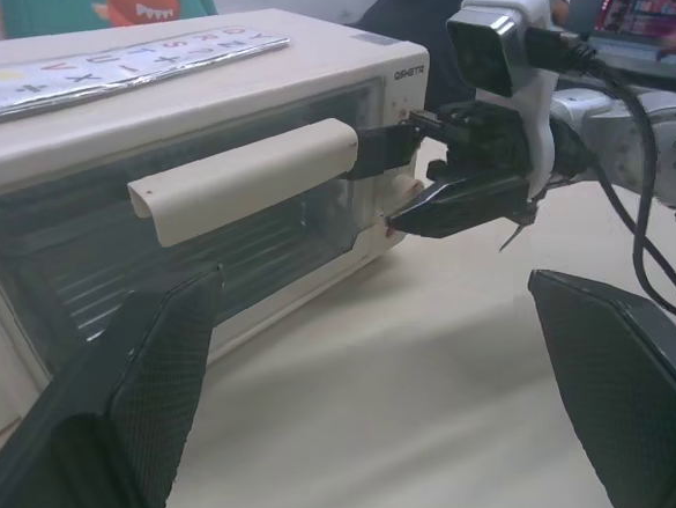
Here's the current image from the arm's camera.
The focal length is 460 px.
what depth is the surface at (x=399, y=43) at ~0.305 metres.
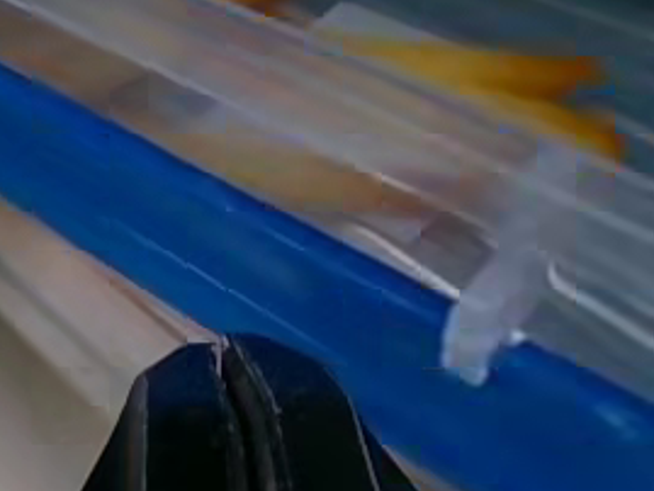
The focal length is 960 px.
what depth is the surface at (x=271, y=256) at ~0.111 metres.
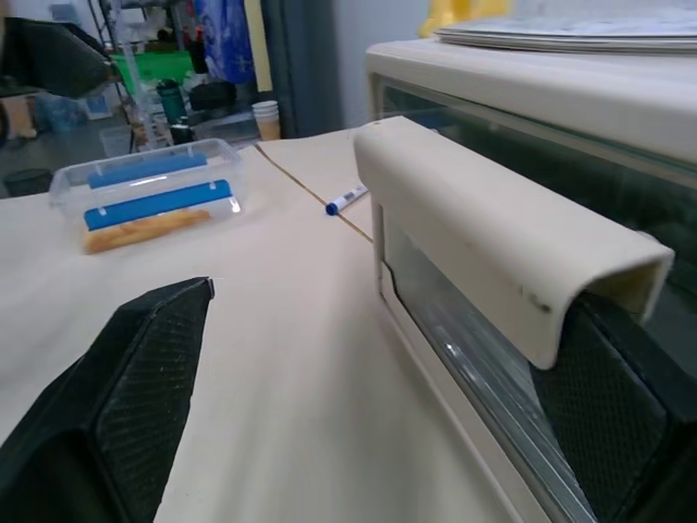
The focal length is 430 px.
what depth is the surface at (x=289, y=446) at ~0.231 metres.
